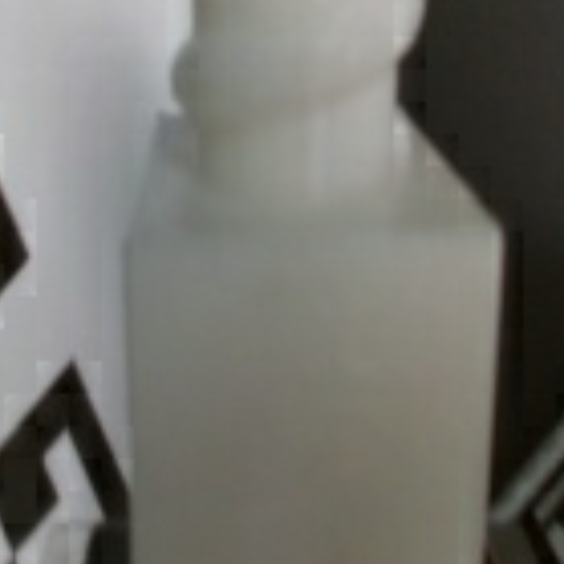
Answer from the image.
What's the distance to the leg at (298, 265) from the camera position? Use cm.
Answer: Its depth is about 5.6 cm.
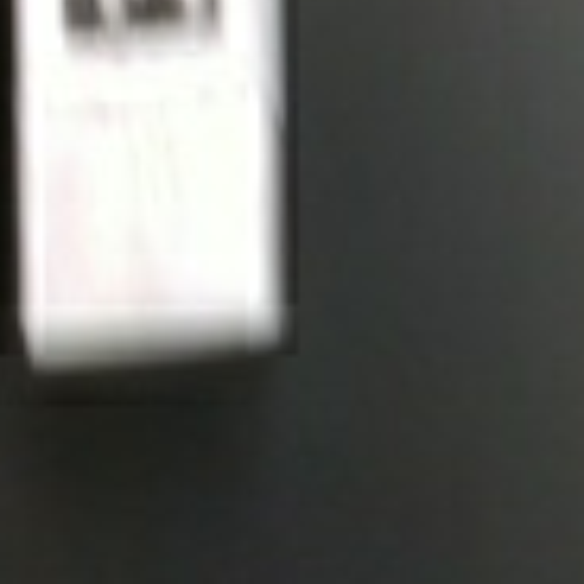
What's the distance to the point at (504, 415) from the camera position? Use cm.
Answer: Its depth is about 15.2 cm.
